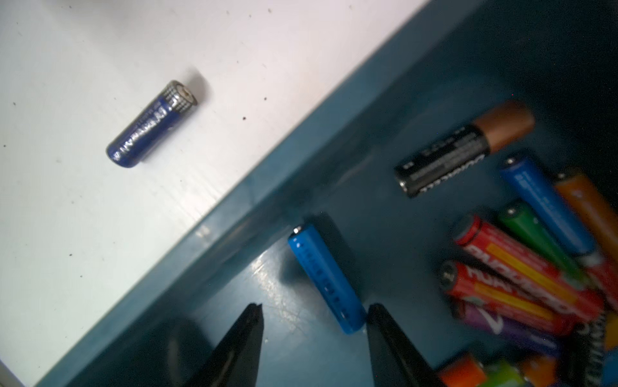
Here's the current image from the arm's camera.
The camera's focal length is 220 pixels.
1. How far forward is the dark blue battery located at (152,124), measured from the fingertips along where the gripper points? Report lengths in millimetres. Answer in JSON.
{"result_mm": 38}
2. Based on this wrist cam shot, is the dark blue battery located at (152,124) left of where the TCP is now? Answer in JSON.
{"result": true}
